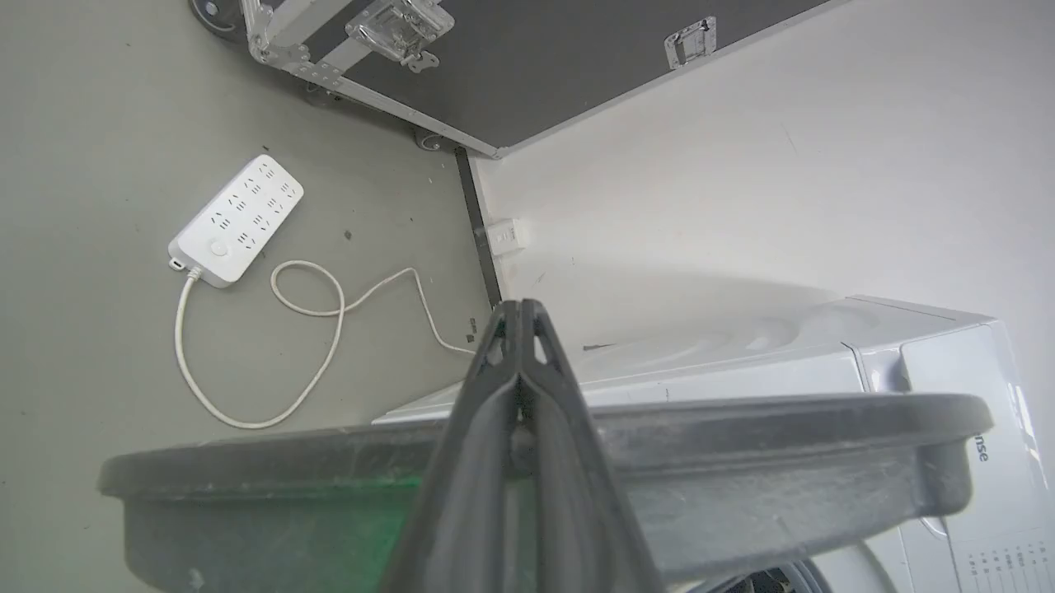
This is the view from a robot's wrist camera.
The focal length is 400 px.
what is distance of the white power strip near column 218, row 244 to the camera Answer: ~0.589 meters
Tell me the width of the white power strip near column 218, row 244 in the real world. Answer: ~0.102 meters
